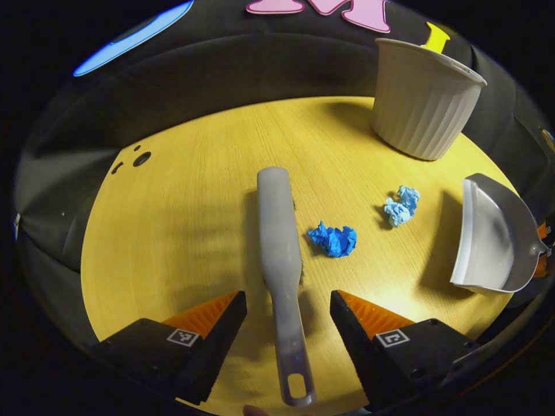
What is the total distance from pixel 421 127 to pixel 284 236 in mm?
307

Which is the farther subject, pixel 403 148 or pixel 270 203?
pixel 403 148

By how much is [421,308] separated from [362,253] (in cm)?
11.3

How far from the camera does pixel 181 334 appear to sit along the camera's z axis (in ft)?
0.207

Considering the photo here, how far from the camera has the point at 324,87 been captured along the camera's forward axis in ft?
1.266

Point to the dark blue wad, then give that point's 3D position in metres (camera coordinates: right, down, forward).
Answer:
(333,240), at (0.056, 0.037, 0.179)

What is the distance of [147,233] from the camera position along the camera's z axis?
22.3 centimetres

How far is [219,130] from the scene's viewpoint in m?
0.361

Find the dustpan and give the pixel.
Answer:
(492,234)

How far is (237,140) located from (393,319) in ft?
1.214

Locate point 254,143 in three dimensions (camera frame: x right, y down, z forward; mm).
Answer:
(-43, -136, 320)

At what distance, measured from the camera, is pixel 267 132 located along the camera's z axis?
34.0 centimetres

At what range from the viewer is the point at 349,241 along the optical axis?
17.3 cm

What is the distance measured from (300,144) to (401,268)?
271 mm

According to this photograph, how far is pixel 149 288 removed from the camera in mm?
175

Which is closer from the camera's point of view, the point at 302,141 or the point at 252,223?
the point at 252,223

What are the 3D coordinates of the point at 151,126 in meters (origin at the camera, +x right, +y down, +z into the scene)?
(-0.333, -0.241, 0.354)

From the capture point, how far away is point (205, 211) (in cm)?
23.7

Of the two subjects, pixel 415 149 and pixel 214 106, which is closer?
pixel 415 149
